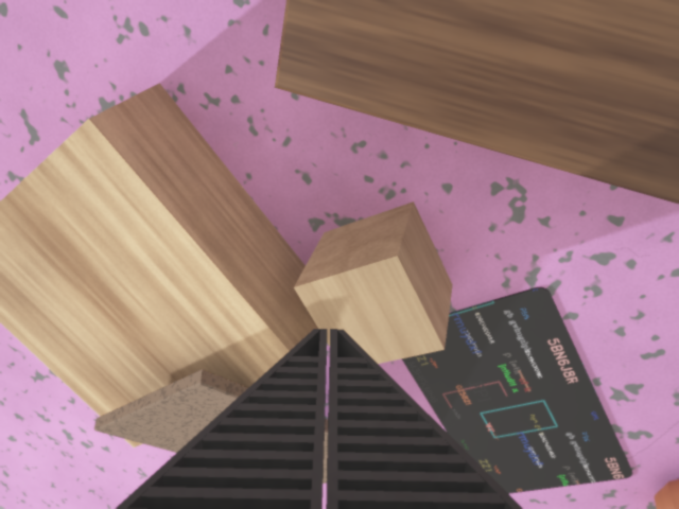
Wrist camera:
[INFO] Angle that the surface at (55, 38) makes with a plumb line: 90°
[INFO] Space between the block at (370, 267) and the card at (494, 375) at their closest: 1 cm
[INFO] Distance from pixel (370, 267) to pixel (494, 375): 7 cm
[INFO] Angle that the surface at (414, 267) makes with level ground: 90°
